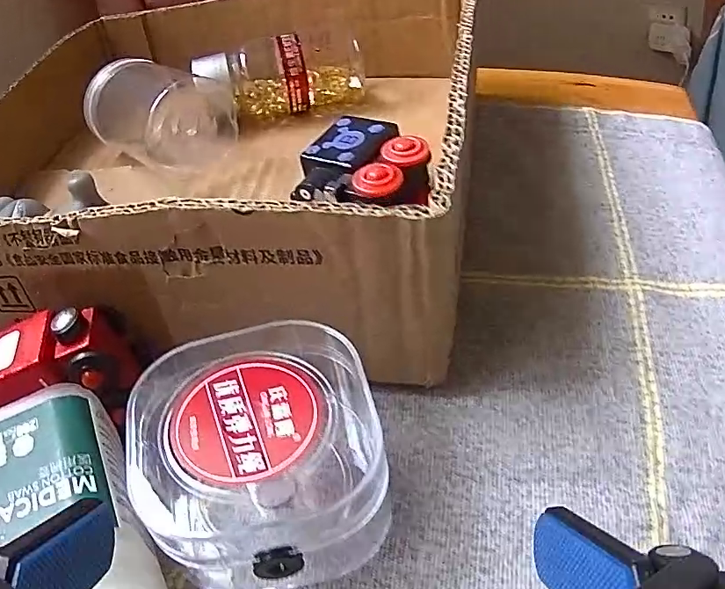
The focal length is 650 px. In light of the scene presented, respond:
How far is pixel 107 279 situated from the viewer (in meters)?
0.21

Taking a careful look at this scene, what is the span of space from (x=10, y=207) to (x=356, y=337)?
0.531 ft

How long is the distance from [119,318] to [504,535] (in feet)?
0.49

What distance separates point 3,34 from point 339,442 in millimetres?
580

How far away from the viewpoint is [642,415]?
8.42 inches

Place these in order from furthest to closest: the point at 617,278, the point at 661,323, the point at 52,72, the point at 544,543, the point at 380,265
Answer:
1. the point at 52,72
2. the point at 617,278
3. the point at 661,323
4. the point at 380,265
5. the point at 544,543

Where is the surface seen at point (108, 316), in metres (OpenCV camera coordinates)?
(-0.090, 0.007, 0.221)

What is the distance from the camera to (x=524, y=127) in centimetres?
36.4

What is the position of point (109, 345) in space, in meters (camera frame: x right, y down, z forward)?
(-0.084, 0.016, 0.206)

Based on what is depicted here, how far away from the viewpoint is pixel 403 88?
385 millimetres

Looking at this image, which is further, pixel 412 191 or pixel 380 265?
pixel 412 191

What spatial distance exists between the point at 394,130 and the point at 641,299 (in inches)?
4.92

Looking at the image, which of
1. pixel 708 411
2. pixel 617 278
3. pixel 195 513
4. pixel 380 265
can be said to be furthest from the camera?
pixel 617 278

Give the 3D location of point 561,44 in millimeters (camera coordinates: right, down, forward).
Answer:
(419, -528, 1259)

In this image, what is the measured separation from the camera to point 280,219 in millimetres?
183

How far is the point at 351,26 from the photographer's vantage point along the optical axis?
1.249 feet

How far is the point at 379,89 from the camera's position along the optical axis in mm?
385

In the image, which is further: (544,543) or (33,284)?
(33,284)

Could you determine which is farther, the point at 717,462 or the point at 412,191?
the point at 412,191

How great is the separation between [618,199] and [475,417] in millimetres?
154

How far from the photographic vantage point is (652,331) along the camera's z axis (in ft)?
0.80

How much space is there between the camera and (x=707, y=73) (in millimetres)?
1028

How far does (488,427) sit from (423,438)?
23mm
